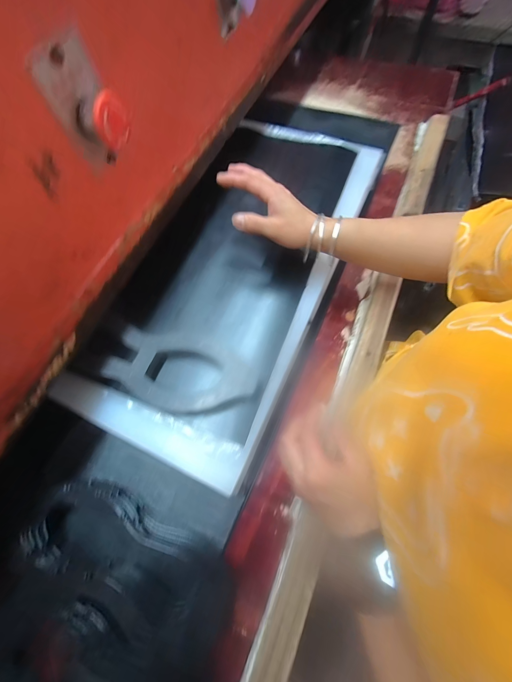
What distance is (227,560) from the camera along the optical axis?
11.72 inches

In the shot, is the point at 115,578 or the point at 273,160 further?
the point at 273,160

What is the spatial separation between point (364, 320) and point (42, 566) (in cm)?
46.0

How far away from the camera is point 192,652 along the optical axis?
0.258 metres

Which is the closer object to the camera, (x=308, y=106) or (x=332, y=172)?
(x=332, y=172)

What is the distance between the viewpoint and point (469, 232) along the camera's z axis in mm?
282

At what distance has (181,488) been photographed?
32.6 centimetres

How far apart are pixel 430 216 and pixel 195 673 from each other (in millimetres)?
530

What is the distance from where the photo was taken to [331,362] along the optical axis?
382mm

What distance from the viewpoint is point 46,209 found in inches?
9.46

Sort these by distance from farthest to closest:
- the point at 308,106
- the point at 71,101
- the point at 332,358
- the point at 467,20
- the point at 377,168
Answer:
the point at 467,20, the point at 308,106, the point at 377,168, the point at 332,358, the point at 71,101

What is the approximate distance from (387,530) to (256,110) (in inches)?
34.15

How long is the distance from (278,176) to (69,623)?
0.715 meters

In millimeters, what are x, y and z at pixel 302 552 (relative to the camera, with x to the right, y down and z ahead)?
(51, 231, 294)

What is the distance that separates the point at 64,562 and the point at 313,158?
2.263 feet

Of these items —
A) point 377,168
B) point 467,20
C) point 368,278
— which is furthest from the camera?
point 467,20

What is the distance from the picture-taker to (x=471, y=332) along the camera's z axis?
185 mm

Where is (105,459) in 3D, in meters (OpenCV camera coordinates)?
(-0.191, 0.151, 0.341)

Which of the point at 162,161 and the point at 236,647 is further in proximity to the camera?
the point at 162,161

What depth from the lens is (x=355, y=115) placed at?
617 mm

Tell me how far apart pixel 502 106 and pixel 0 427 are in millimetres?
1612

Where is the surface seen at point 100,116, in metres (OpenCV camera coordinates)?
(-0.129, -0.187, 0.224)

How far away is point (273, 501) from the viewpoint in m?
0.323
